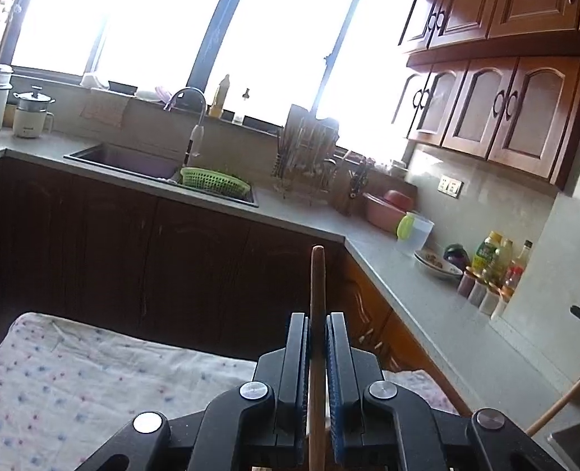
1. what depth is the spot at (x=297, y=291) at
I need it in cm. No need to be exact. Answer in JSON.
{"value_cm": 143}
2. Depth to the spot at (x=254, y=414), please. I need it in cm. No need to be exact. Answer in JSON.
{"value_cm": 7}
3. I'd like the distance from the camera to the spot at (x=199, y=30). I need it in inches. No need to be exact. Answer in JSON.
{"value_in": 64}
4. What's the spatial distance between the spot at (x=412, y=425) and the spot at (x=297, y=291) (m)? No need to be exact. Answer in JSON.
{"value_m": 1.37}
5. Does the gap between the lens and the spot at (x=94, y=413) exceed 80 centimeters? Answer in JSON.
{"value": false}
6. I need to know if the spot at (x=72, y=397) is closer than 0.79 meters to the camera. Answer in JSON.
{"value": true}
